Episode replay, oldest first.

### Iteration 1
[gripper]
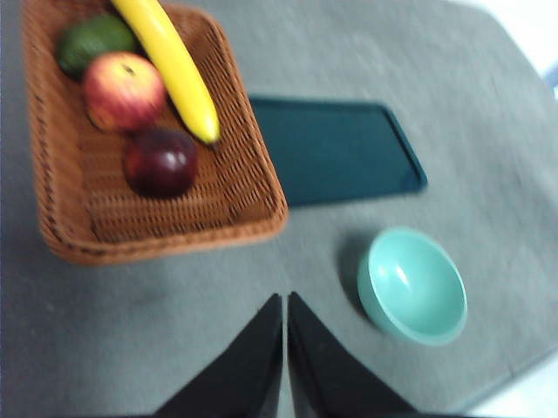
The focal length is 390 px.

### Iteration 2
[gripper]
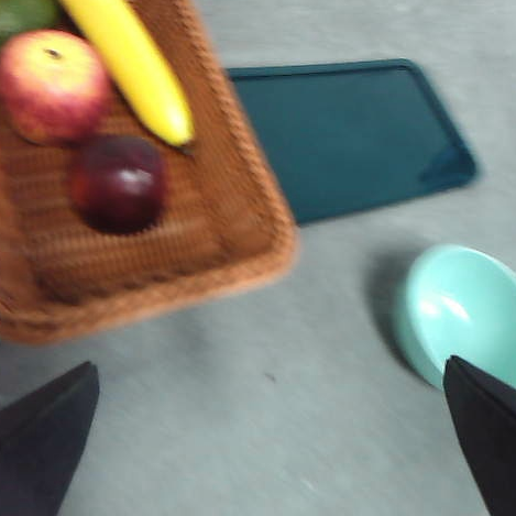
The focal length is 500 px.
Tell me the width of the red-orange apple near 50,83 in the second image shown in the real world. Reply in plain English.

Looks like 2.6in.

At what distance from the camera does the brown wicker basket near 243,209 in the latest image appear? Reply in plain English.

Approximately 14.2in.

